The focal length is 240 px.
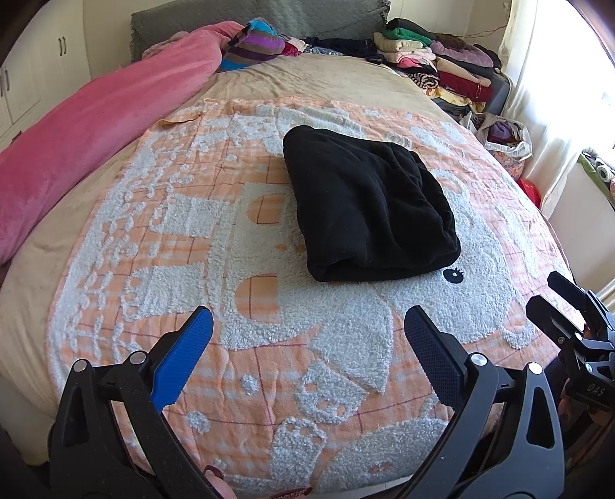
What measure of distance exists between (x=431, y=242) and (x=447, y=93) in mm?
1684

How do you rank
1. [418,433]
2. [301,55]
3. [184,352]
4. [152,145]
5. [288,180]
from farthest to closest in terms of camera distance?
1. [301,55]
2. [152,145]
3. [288,180]
4. [418,433]
5. [184,352]

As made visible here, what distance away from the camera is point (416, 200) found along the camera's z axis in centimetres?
25.0

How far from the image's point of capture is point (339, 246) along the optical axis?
0.209 metres

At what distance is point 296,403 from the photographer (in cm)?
17.3

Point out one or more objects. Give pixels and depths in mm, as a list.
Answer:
- black fleece garment (365, 207): 241 mm

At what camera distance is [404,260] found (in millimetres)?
234

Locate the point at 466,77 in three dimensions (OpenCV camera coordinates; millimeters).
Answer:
(1138, -1200, 1076)

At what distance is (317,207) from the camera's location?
0.230 meters

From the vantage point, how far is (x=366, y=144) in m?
0.321

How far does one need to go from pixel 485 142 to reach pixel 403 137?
1143 millimetres

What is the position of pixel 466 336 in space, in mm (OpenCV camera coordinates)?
(183, 104, 213)

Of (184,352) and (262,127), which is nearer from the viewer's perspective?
(184,352)

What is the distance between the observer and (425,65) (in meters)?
1.105

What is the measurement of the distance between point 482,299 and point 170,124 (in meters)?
0.707

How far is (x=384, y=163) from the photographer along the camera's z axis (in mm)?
289

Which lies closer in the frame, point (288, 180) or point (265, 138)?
point (288, 180)

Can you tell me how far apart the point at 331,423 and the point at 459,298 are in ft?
0.661
